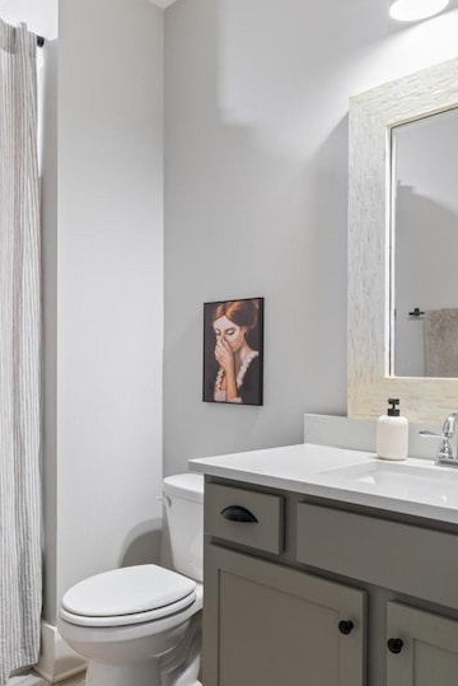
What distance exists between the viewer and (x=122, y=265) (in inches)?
96.8

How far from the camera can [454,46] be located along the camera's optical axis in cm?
174

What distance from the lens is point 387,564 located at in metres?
1.24

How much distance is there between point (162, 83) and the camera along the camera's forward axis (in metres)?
2.64

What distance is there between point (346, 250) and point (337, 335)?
0.87 feet

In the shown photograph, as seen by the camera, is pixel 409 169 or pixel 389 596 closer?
pixel 389 596

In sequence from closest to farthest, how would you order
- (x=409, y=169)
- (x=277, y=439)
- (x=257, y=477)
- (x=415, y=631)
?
1. (x=415, y=631)
2. (x=257, y=477)
3. (x=409, y=169)
4. (x=277, y=439)

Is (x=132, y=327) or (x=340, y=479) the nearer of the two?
(x=340, y=479)

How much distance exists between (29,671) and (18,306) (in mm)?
1338

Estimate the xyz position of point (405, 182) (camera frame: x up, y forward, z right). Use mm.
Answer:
(459, 1846, 503)

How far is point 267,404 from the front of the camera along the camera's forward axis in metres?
2.20

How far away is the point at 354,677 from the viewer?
1.29m

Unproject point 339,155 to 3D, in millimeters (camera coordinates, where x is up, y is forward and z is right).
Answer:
(586, 2005, 341)

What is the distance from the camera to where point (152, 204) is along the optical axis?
258 centimetres

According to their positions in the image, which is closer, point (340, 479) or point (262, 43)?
point (340, 479)

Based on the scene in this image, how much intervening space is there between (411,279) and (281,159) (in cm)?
67

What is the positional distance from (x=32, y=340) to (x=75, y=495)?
0.60 meters

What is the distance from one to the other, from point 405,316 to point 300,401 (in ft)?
1.51

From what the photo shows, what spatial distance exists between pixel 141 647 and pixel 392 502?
1.01 meters

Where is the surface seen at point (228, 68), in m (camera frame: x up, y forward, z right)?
(1.03, 2.36, -0.01)

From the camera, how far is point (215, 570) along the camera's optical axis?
1.60m

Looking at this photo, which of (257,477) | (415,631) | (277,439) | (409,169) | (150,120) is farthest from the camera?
(150,120)

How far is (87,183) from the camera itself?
2336mm
